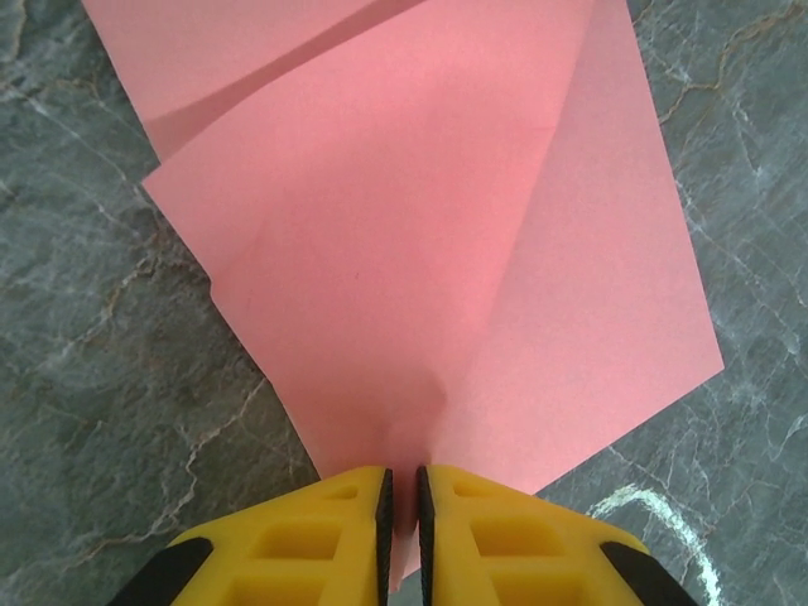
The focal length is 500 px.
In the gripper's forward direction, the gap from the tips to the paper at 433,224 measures 1.8 cm.
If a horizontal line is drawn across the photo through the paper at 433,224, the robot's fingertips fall below it.
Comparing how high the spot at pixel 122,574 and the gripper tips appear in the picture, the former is lower.
